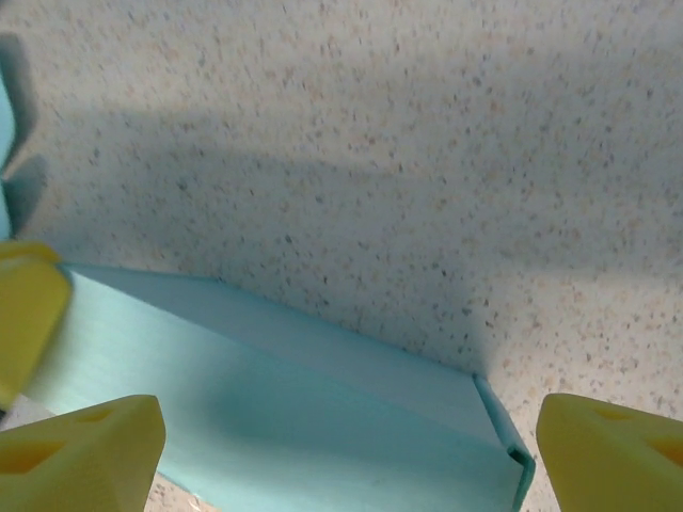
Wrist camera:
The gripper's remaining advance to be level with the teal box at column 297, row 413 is 1.3 centimetres.
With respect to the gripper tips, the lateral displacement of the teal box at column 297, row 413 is 1.4 centimetres to the left.
